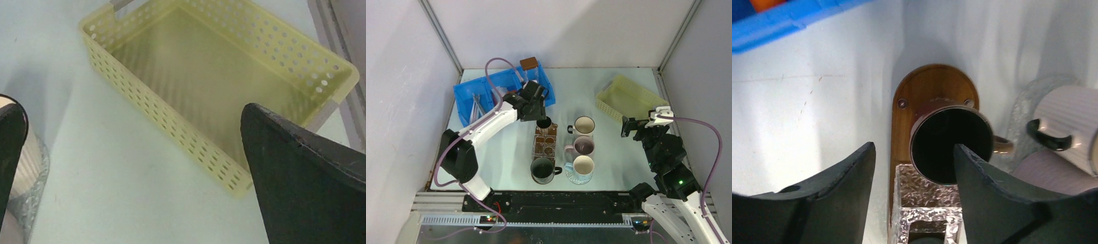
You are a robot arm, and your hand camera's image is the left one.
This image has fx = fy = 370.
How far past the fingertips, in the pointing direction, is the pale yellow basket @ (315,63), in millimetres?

Close to 222 millimetres.

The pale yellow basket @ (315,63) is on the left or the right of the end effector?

I'm going with right.

